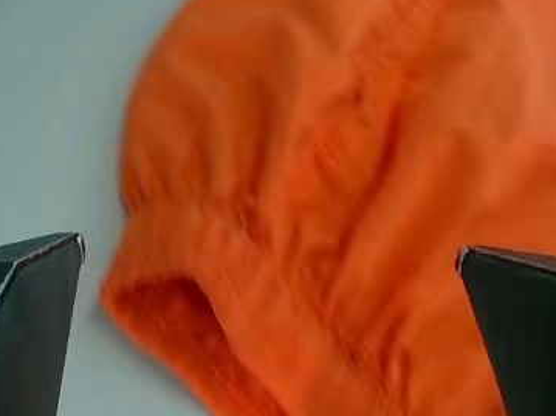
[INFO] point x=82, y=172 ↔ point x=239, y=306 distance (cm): 6.1
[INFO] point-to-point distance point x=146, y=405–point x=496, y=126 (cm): 15.6
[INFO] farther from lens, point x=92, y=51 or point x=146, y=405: point x=92, y=51
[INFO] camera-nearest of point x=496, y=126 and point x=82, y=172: point x=82, y=172
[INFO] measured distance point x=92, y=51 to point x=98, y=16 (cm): 1.5
